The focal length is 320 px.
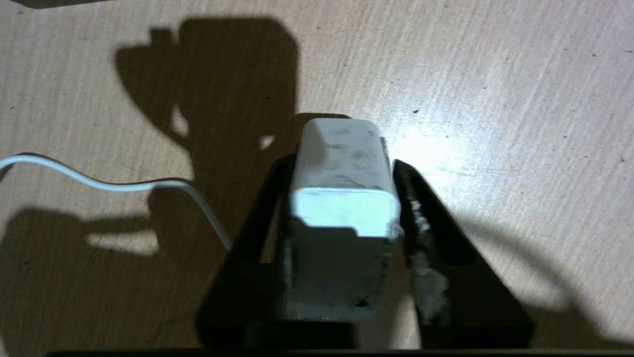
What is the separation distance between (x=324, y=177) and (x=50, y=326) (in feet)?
0.55

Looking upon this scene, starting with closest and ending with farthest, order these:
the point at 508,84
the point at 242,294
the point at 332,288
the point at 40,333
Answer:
1. the point at 242,294
2. the point at 332,288
3. the point at 508,84
4. the point at 40,333

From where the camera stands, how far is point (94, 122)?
0.14 meters

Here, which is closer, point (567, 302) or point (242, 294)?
point (242, 294)

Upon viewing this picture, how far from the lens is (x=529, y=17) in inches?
4.88

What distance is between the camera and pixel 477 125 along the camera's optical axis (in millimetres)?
133

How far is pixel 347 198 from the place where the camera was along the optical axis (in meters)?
0.09

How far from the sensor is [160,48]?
13.3 centimetres

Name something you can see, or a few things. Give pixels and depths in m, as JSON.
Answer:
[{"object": "adapter", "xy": [342, 149], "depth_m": 0.100}]

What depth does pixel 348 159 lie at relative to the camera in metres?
0.10

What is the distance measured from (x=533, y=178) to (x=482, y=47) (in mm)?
59

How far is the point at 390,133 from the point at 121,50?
0.12m

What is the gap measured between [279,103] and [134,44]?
0.07 metres

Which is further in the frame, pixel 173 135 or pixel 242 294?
pixel 173 135

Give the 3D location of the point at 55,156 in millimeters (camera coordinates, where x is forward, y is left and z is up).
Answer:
(144, 118, 12)

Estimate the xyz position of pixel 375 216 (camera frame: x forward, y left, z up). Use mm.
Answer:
(88, -16, -9)

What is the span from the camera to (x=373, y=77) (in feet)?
0.43

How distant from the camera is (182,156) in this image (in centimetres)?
14.1
